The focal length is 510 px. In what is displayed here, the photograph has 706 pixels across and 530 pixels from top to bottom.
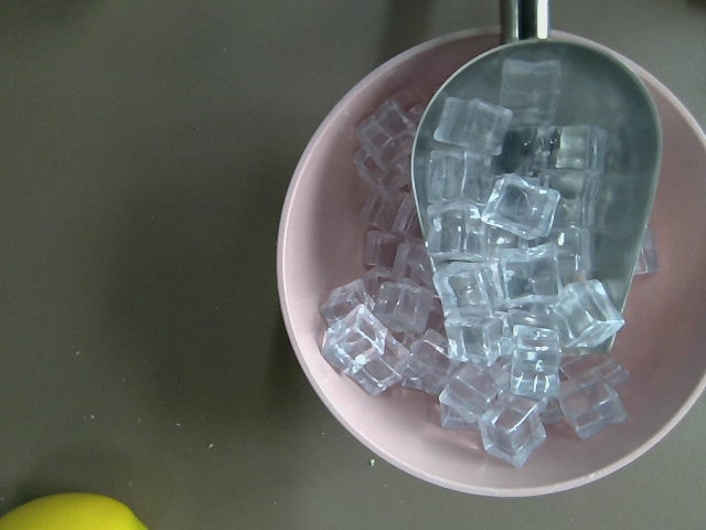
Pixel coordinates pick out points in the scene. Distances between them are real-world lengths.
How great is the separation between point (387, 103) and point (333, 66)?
0.084 meters

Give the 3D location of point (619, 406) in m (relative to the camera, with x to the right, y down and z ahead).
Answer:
(0.126, 0.068, 0.242)

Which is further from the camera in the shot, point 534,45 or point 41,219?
point 41,219

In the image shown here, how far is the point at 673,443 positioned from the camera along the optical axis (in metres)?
0.323

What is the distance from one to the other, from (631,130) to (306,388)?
0.728 ft

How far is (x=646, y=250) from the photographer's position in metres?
0.266

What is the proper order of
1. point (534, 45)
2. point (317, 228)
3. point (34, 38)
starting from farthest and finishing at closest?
point (34, 38) > point (317, 228) > point (534, 45)

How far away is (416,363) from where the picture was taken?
261 mm

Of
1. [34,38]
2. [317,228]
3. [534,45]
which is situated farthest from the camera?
[34,38]

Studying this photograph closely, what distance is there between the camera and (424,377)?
0.263 metres

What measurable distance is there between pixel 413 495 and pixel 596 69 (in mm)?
257

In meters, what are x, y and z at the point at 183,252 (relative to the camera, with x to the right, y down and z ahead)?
(-0.104, -0.007, 0.312)

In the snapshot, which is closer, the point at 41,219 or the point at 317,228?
the point at 317,228

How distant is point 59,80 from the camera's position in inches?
12.12

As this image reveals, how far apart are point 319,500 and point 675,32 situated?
369mm

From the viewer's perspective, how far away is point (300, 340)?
0.723 ft

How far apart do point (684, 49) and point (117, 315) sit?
390mm

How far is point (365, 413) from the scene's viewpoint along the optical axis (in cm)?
23.9

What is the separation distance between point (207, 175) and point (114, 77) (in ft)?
0.266

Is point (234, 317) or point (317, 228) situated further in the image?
point (234, 317)

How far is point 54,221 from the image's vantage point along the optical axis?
0.309m

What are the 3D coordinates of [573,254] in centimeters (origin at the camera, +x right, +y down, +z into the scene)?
(9.8, -0.4, 22.9)

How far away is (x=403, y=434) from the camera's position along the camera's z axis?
24.7 cm
